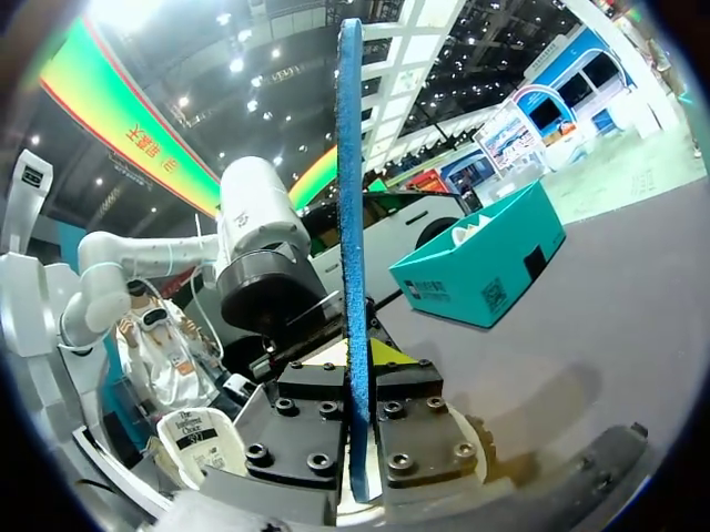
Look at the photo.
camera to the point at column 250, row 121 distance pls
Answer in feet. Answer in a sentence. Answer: From the viewpoint of this photo, the point at column 250, row 121 is 16.5 feet away.
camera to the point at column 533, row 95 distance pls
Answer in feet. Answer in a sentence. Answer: From the viewpoint of this photo, the point at column 533, row 95 is 12.5 feet away.
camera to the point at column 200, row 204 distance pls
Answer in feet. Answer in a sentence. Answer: From the viewpoint of this photo, the point at column 200, row 204 is 17.2 feet away.
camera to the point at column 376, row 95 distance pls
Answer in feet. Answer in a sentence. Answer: From the viewpoint of this photo, the point at column 376, row 95 is 19.7 feet away.
